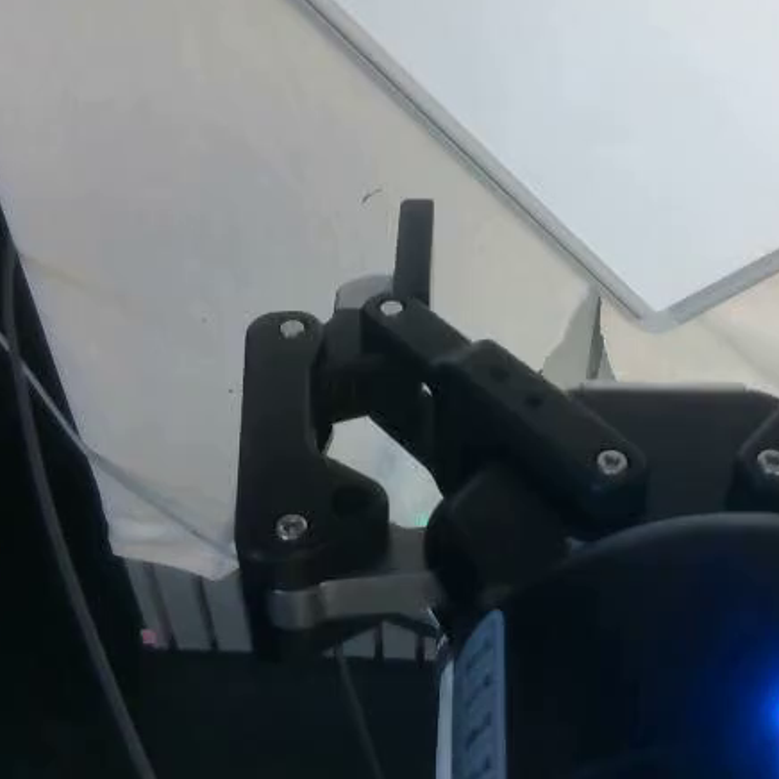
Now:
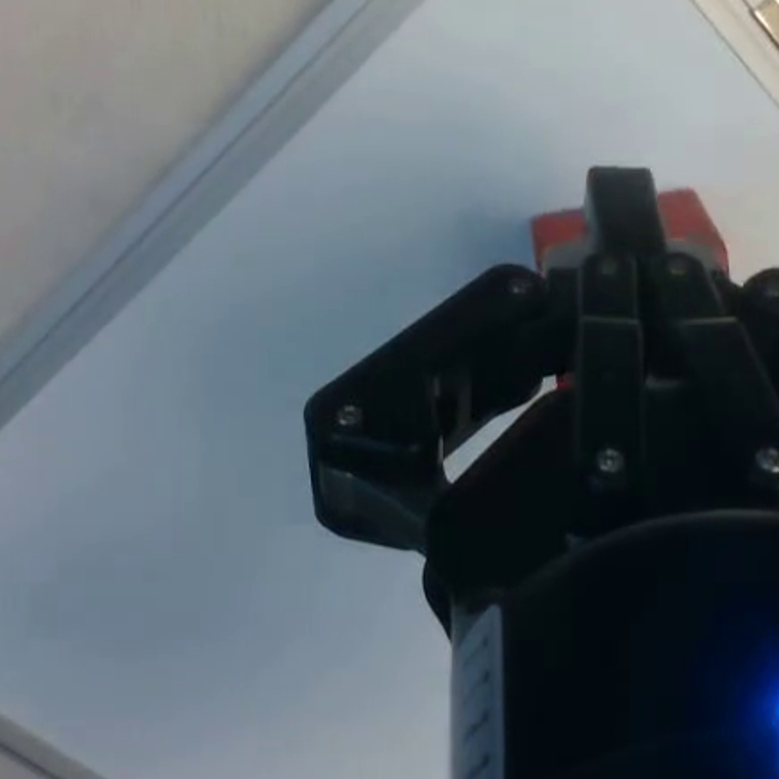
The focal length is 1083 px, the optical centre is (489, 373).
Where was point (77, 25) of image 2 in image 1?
out of view
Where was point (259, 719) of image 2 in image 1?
out of view
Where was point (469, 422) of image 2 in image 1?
moved
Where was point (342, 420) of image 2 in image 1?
moved
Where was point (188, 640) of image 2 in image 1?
out of view
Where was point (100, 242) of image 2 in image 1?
out of view
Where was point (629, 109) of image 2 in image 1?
out of view
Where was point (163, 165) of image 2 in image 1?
out of view
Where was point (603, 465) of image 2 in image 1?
moved
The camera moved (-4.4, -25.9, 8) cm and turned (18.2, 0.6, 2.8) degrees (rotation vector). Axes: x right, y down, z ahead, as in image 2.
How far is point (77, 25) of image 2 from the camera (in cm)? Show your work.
Match in image 1: out of view, so can't triangulate
Estimated depth: about 30.6 cm
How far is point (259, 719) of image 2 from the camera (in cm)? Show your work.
Match in image 1: out of view, so can't triangulate
Estimated depth: about 43.7 cm
